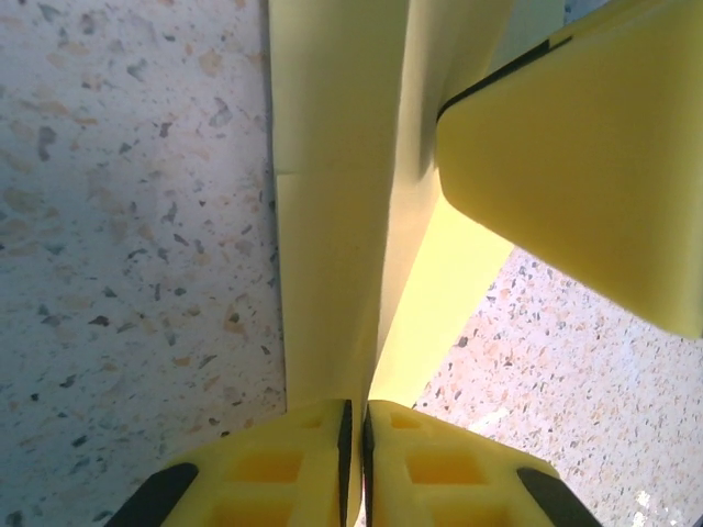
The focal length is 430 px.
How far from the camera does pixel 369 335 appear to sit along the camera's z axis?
10.0 cm

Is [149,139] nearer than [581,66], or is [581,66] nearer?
[581,66]

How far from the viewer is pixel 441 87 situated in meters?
0.100

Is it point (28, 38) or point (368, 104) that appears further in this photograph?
point (368, 104)

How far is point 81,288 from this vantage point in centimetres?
7.0

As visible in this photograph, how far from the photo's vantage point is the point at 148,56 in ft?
0.227

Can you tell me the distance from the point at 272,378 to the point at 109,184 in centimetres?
4.9

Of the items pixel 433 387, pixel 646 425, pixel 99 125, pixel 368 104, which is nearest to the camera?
pixel 99 125

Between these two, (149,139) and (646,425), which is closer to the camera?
(149,139)

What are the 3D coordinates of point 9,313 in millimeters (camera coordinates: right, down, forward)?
(-53, 8, 65)

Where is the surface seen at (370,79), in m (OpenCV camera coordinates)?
(0.004, -0.039, 0.091)

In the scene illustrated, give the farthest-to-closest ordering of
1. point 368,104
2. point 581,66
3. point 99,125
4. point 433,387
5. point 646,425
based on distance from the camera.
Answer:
point 646,425, point 433,387, point 368,104, point 99,125, point 581,66

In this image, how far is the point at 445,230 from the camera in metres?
0.107

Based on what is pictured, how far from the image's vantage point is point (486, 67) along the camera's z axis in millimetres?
107

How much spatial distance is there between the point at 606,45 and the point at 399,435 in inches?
2.41

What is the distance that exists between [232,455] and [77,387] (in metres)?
0.030

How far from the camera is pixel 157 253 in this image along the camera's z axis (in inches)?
2.96

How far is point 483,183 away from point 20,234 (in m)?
0.070

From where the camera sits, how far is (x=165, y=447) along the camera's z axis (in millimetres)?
82

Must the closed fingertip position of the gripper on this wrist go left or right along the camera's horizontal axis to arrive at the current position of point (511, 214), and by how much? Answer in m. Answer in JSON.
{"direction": "right", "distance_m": 0.021}

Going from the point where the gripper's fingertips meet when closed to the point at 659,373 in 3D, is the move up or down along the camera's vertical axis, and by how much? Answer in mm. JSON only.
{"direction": "down", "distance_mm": 20}

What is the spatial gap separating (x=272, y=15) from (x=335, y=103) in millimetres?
20

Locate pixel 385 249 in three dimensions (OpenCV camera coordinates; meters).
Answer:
(0.008, -0.003, 0.098)

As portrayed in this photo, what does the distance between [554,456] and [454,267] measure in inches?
4.04

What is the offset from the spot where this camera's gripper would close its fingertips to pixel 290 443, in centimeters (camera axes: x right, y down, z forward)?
(-1.1, -0.5, -2.3)

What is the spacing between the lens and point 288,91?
0.269ft

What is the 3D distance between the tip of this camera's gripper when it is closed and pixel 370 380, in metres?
0.011
